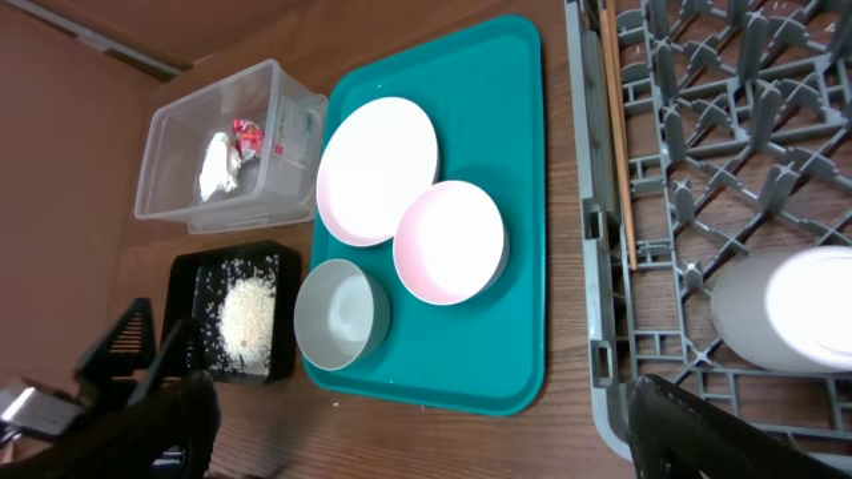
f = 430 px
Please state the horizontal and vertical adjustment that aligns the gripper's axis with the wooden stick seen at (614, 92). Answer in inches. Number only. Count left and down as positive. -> -6.5, -1.2
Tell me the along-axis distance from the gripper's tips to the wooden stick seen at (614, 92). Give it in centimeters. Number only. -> 32.2
